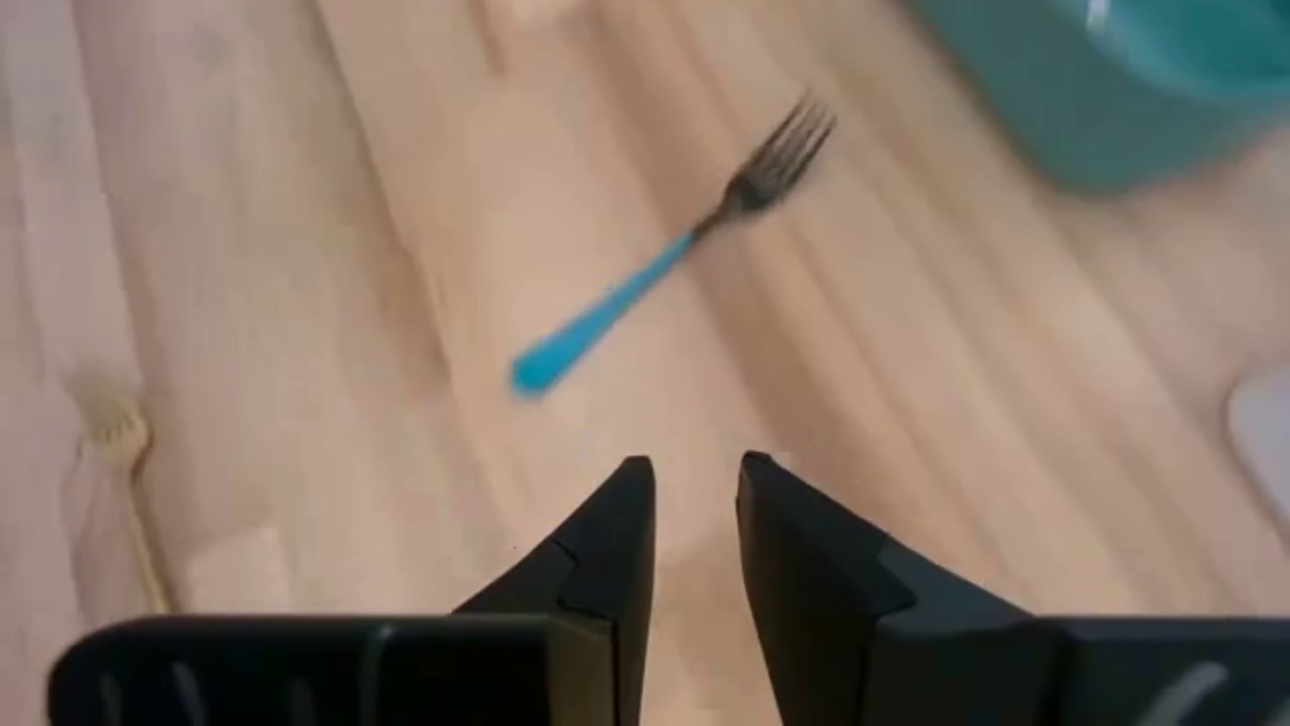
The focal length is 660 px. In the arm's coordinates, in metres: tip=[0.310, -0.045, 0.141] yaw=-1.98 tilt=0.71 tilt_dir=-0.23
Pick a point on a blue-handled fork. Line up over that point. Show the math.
Blue-handled fork: at (603, 315)
Going straight down, the gripper lands at: (727, 540)
Offset right in the image ~ -0.049 m
Offset up in the image ~ 0.094 m
Image right, in the arm's axes = (cos(yaw), sin(yaw)) = (cos(-1.98), sin(-1.98)) = (-0.398, -0.917)
Image up, in the arm's axes = (-sin(yaw), cos(yaw)) = (0.917, -0.398)
Move = offset right * image right + offset up * image up = -0.049 * (-0.398, -0.917) + 0.094 * (0.917, -0.398) = (0.106, 0.008) m
Target = tip + move = (0.310, -0.045) + (0.106, 0.008) = (0.416, -0.037) m
Length of the move = sqrt(0.106**2 + 0.008**2) = 0.106 m
Lined up before the move (within 0.02 m)? 0.106 >= 0.02, so no
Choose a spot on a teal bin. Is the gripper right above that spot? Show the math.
Teal bin: at (1129, 81)
Going straight down, the gripper lands at: (727, 540)
Offset right in the image ~ 0.133 m
Offset up in the image ~ 0.133 m
Image right, in the arm's axes = (cos(yaw), sin(yaw)) = (cos(-1.98), sin(-1.98)) = (-0.398, -0.917)
Image up, in the arm's axes = (-sin(yaw), cos(yaw)) = (0.917, -0.398)
Move = offset right * image right + offset up * image up = 0.133 * (-0.398, -0.917) + 0.133 * (0.917, -0.398) = (0.069, -0.175) m
Target = tip + move = (0.310, -0.045) + (0.069, -0.175) = (0.379, -0.220) m
Length of the move = sqrt(0.069**2 + (-0.175)**2) = 0.188 m
Lined up (within 0.02 m)? 0.188 >= 0.02, so no
